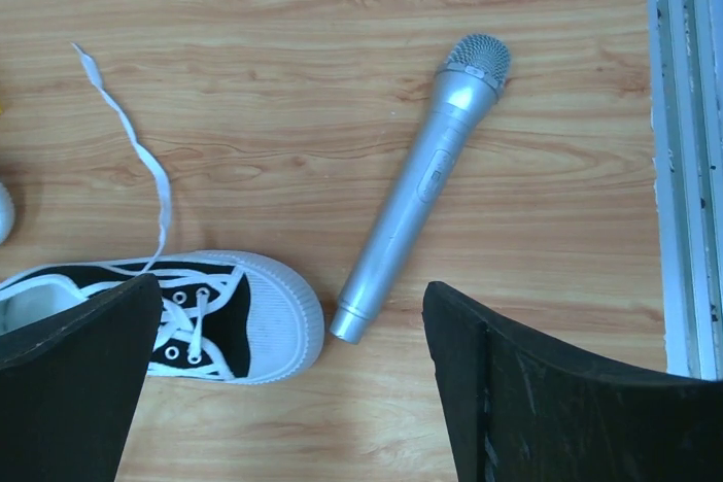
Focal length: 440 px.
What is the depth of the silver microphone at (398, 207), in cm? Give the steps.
Physical span ≈ 23.2 cm
Edges: (330, 328), (495, 37)
Span in pixels = √((495 − 330)² + (328 − 37)²) = 335 px
Distance = focal length × physical span / span in pixels = 440 × 23.2 / 335 = 30.5 cm
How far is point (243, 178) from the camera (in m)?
0.357
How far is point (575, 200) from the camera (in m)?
0.323
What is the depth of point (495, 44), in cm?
30.2
